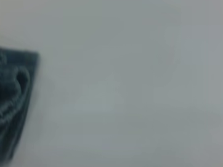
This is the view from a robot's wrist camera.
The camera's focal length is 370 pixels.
[INFO] the surface at (177,49) depth (from camera): 56 centimetres.
[INFO] the surface at (177,49) ↔ the surface at (56,86) distance: 19 centimetres.
[INFO] nearest to cam (the surface at (180,129)|the surface at (144,22)): The surface at (180,129).
[INFO] greater camera distance (the surface at (56,86), the surface at (53,3)): The surface at (53,3).
[INFO] the surface at (167,149) → the surface at (180,129) length: 3 centimetres.
[INFO] the surface at (167,149) depth: 46 centimetres.
[INFO] the surface at (77,109) depth (from camera): 50 centimetres.
